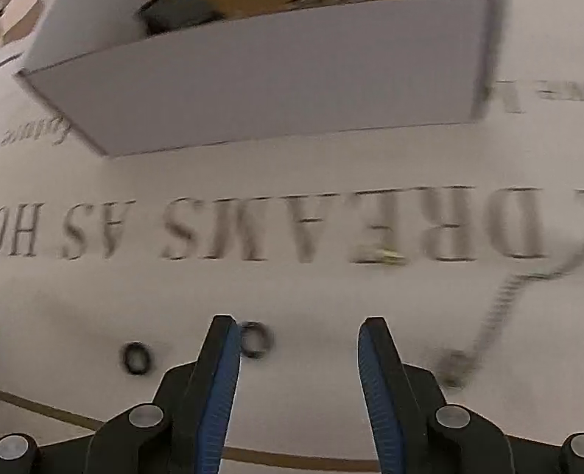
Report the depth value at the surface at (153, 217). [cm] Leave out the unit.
19.4
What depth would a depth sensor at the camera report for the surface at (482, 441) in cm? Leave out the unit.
6.7
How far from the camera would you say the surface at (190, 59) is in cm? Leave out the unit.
14.4
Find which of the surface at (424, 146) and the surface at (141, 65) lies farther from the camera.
surface at (424, 146)
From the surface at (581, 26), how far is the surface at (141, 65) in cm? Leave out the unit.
20.7
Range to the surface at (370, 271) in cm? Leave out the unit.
16.3
